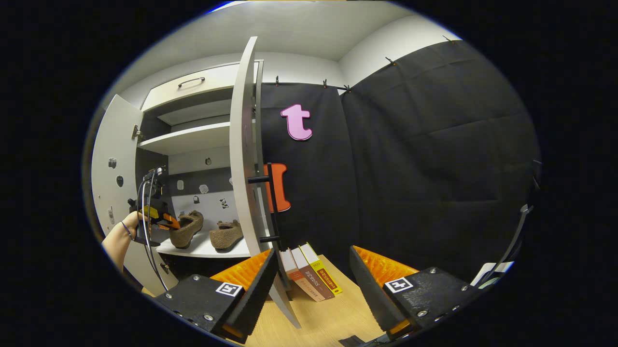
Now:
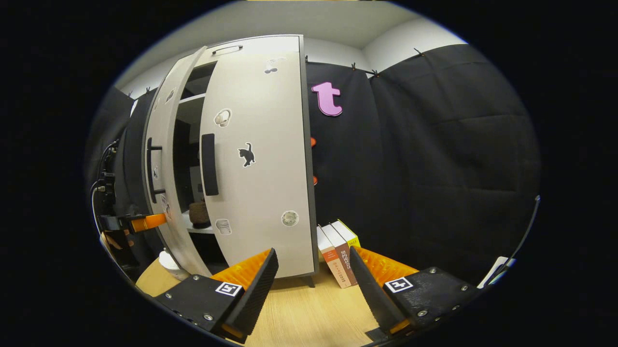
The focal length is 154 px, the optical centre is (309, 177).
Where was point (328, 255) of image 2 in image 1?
[294, 275]
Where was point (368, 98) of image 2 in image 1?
[338, 117]
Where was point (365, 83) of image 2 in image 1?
[336, 101]
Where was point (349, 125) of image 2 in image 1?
[319, 148]
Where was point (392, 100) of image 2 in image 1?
[362, 117]
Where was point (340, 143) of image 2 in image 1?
[310, 166]
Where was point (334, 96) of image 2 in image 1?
[303, 119]
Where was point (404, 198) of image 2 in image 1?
[378, 214]
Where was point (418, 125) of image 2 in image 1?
[387, 141]
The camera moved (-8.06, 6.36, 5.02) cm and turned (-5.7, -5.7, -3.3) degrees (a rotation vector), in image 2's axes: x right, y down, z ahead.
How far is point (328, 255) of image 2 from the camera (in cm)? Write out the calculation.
Match in image 1: (294, 275)
Lens distortion: too large to triangulate
Depth ~ 38.4 cm
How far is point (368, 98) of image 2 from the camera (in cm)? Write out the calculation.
Match in image 1: (338, 117)
Lens distortion: too large to triangulate
Depth ~ 97.6 cm
